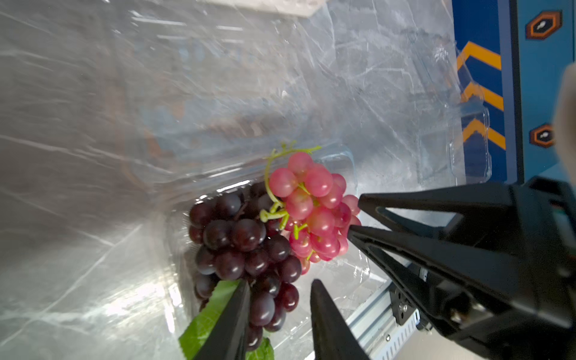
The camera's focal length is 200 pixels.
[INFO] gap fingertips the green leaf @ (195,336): 0.07 metres
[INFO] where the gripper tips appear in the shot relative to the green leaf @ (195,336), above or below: above
